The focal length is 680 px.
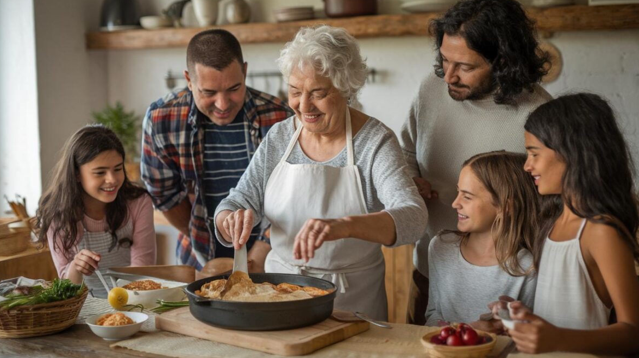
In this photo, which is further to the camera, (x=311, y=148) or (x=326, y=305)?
(x=311, y=148)

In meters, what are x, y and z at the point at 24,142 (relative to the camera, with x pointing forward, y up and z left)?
(4.56, 0.25, 1.97)

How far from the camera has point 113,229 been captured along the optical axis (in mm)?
2757

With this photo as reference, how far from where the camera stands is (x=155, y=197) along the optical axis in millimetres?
2991

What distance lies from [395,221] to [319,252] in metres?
0.33

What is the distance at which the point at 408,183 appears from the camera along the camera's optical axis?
206 centimetres

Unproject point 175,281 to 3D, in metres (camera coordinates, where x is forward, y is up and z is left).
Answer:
(2.21, -0.33, 0.47)

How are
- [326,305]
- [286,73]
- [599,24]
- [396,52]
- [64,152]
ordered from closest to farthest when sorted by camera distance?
1. [326,305]
2. [286,73]
3. [64,152]
4. [599,24]
5. [396,52]

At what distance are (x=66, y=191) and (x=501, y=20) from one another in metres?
1.77

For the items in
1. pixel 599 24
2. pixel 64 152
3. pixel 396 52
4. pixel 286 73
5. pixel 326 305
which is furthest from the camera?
pixel 396 52

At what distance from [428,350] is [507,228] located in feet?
2.08

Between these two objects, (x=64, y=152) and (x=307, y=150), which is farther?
(x=64, y=152)

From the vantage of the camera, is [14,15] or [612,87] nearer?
[612,87]

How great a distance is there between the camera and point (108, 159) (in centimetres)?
274

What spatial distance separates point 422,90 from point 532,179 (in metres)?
0.54

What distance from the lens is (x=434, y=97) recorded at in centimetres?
240

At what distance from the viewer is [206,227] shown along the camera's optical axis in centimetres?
294

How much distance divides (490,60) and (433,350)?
3.44 feet

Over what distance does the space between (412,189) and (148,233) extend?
1.28m

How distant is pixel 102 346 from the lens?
1.75m

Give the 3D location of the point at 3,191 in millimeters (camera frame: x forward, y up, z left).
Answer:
(4596, -84, 2134)

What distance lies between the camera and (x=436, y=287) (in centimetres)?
221

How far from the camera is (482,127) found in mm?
2288
